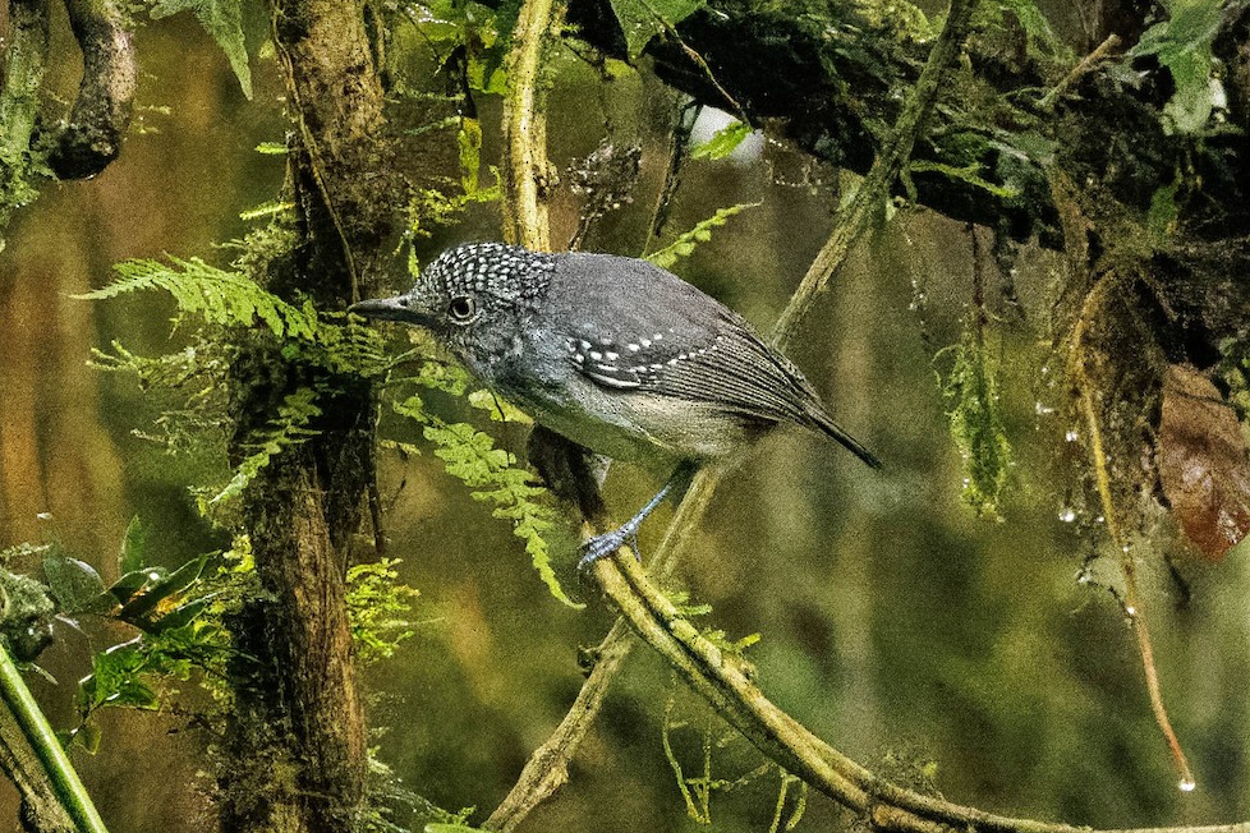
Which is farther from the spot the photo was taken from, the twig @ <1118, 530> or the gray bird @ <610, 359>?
The twig.

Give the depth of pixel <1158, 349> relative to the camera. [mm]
Pixel <1158, 349> sits about 389 mm away.

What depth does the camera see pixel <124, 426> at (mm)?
367 mm.

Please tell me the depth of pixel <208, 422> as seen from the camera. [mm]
Roughly 335 mm.

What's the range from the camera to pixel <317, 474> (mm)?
Estimated at 327 mm.

